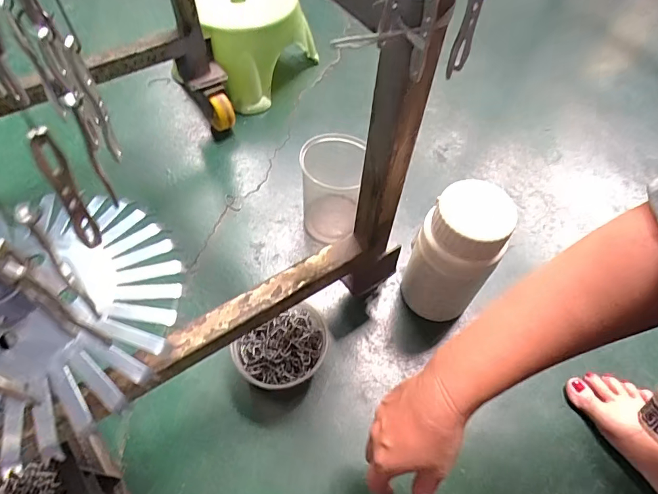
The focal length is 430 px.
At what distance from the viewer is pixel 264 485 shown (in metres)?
0.483

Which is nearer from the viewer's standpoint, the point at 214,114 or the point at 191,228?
the point at 191,228

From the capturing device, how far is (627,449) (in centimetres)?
50.7

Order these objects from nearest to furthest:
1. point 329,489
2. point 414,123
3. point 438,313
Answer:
point 414,123 < point 329,489 < point 438,313

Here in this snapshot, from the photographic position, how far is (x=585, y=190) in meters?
0.744

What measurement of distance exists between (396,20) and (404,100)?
0.193 ft

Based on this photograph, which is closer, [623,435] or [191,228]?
[623,435]

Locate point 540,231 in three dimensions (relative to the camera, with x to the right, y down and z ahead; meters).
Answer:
(0.340, -0.025, 0.690)

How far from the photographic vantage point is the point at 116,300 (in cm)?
29.6

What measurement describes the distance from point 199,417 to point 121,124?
506 mm

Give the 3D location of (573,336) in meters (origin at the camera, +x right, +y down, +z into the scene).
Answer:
(0.166, 0.061, 0.291)

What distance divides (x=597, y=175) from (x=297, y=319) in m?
0.606

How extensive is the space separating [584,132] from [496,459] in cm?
62.7

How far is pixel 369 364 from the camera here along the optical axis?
0.563 m

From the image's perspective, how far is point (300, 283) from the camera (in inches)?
17.05

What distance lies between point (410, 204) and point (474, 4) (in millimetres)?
477

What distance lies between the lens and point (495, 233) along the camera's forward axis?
1.447 feet

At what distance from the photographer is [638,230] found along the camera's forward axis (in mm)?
273

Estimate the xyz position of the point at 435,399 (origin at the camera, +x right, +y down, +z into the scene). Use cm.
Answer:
(7.9, 11.4, 31.9)

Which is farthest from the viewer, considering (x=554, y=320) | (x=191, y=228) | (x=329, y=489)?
(x=191, y=228)

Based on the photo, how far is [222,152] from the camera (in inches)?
29.29

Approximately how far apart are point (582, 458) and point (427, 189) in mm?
425

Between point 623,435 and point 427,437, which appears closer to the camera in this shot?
point 427,437
